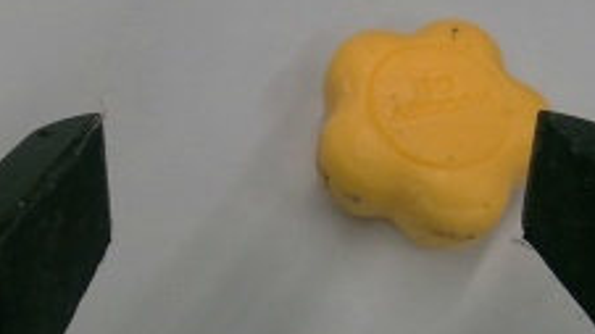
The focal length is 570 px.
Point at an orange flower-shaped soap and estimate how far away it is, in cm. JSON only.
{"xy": [427, 138], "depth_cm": 14.4}
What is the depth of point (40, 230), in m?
0.074
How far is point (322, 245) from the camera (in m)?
0.168
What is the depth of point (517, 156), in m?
0.146
